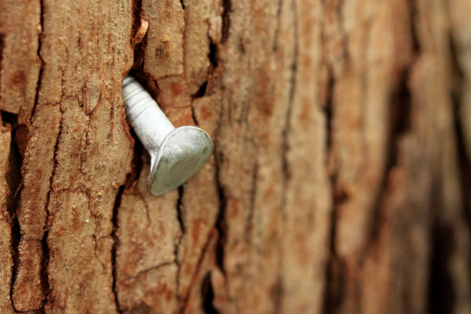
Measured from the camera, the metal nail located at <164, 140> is 6.1 centimeters away.
